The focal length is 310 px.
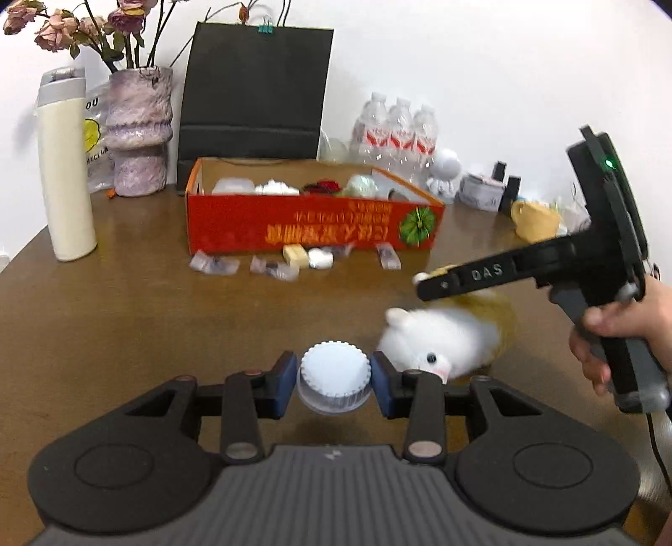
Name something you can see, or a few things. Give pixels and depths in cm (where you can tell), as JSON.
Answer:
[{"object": "black paper bag", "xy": [252, 88], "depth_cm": 45.6}, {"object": "yellow mug", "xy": [534, 219], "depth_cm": 56.9}, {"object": "white figurine", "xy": [447, 172], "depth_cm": 69.1}, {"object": "white ribbed jar lid", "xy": [332, 368], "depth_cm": 14.4}, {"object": "cream flask", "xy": [63, 168]}, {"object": "plush toy", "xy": [441, 340], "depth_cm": 18.8}]

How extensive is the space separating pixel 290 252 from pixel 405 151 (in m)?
0.452

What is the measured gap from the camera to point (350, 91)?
59.8 centimetres

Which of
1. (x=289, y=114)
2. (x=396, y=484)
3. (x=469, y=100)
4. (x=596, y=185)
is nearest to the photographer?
(x=396, y=484)

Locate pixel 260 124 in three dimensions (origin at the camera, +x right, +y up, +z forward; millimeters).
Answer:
(-132, 279, 490)

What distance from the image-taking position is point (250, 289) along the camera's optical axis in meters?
0.293

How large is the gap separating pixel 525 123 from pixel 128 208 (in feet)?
3.411

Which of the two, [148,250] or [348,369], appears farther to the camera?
[148,250]

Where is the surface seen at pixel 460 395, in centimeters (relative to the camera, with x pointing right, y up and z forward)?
(4.1, -3.7, 9.2)

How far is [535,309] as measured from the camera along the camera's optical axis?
1.118ft

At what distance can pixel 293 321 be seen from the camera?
26.1 centimetres

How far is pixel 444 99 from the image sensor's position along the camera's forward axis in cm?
65.2

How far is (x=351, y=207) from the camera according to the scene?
357 mm

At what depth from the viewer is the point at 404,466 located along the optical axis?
54 millimetres

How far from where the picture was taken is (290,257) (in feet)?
1.101

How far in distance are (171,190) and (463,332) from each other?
567 mm

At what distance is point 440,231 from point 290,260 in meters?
0.312

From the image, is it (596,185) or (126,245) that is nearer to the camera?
(596,185)
